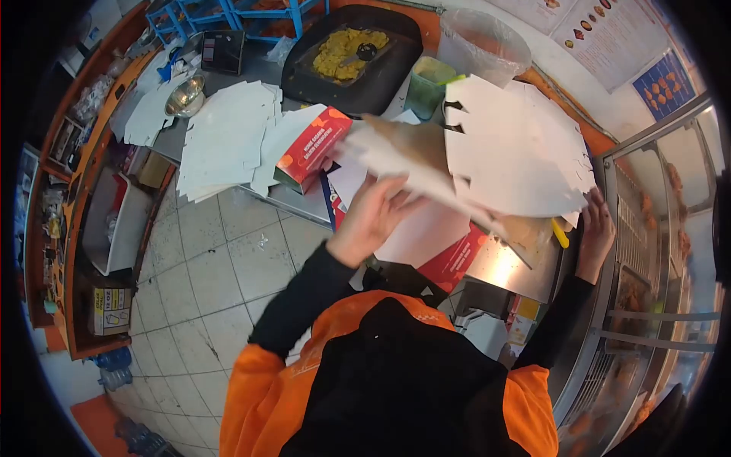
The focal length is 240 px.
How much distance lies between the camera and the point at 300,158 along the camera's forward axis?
40.9cm

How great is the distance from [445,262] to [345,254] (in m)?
0.32

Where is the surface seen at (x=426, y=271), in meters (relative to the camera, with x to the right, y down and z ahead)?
(0.120, 0.096, 0.516)

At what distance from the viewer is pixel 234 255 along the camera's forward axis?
49.14 inches

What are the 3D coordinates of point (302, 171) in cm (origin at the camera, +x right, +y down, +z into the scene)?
(-13.3, -10.9, 41.4)

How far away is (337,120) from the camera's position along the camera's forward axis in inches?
17.02

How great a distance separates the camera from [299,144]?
40.4 centimetres

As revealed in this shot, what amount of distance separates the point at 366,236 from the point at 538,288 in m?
0.56

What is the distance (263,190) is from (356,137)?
9.79 inches

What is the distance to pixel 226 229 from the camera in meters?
1.27

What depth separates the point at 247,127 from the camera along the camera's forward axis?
20.56 inches

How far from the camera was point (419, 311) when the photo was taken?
1.131 feet

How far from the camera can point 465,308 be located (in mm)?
1170

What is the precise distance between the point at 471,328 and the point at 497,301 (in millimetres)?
300

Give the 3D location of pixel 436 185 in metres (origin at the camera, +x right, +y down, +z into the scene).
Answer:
(0.092, -0.065, 0.334)

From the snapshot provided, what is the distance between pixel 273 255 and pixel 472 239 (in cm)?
113.5

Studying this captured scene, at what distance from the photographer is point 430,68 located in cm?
47.5

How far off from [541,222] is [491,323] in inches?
28.90
